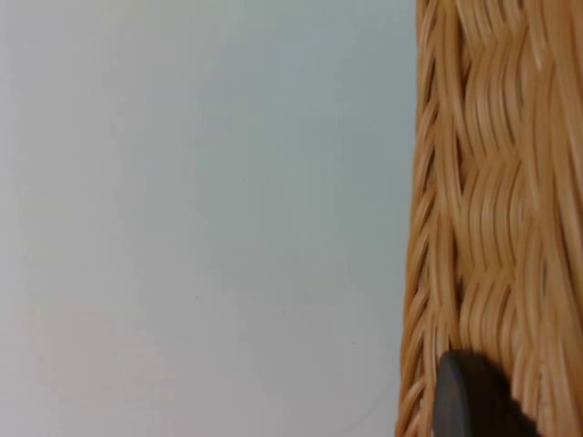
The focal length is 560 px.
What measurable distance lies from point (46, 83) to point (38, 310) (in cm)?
10.9

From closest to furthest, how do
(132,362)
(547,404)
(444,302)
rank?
(547,404)
(444,302)
(132,362)

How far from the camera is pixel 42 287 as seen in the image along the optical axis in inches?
9.74

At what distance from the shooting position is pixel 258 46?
0.315 metres

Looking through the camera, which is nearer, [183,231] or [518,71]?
[518,71]

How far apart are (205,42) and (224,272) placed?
0.127 m

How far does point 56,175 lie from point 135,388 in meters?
0.104

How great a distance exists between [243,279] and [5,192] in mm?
115

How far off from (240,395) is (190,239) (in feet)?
0.257

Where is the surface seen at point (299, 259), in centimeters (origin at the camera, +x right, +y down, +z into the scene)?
(0.2, 1.6, 29.1)

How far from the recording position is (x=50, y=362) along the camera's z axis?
24.1 centimetres

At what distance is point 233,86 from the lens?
0.996ft

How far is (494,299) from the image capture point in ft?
0.357

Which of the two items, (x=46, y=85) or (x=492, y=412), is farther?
(x=46, y=85)

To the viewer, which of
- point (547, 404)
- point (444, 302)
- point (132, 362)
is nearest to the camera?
point (547, 404)

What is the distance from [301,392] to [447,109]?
0.185 m

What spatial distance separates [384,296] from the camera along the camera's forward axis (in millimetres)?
301

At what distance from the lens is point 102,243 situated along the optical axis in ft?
0.855

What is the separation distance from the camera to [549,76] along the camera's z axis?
0.320 ft

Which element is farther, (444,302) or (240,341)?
(240,341)

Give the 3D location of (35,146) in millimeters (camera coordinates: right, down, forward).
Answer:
(-120, -38, 261)

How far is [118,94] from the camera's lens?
0.281m

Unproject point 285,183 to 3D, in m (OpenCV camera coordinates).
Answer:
(-0.005, -0.024, 0.299)
